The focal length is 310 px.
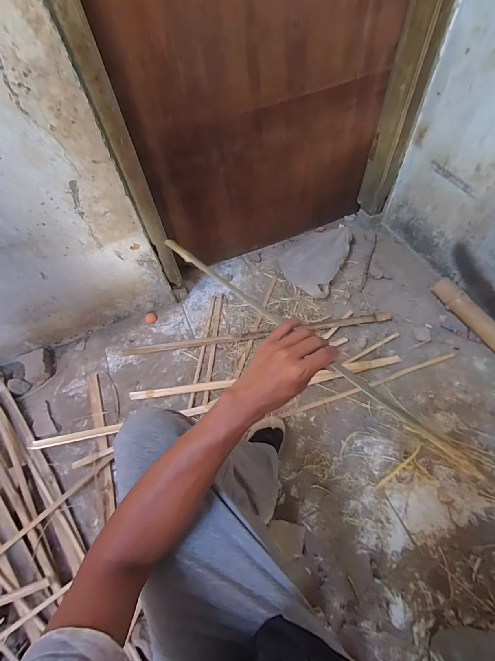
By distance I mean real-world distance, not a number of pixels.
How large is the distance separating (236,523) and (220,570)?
54 millimetres

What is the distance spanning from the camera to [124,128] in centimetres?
67.6

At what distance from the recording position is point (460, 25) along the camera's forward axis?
76.1cm

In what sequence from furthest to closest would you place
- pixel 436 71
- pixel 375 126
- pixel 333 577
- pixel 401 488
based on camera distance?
pixel 375 126
pixel 436 71
pixel 401 488
pixel 333 577

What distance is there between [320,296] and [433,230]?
1.459 feet

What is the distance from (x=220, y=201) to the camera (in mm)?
994

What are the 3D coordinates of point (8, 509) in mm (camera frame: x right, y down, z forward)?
(-619, 463, 789)

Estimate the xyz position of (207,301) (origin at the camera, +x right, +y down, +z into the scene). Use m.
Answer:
(-0.146, -0.105, 1.113)

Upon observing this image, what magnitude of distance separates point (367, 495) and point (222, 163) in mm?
994

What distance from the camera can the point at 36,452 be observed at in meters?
0.858

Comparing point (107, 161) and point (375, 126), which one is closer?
point (107, 161)

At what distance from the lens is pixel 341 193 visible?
1.172m

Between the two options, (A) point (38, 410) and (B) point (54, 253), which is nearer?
(B) point (54, 253)

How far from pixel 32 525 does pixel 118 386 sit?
1.284ft

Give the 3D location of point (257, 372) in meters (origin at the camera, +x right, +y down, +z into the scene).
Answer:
(0.013, 0.053, 0.381)

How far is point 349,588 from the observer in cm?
66.7

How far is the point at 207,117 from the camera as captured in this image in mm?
815

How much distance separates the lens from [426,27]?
0.775 m

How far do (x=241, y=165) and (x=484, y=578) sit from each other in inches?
46.85

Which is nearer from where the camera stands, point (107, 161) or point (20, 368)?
point (107, 161)

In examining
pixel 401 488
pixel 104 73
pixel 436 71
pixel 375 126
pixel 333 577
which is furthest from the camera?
pixel 375 126

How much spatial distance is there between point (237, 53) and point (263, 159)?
26.0 centimetres

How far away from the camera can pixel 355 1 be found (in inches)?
29.35
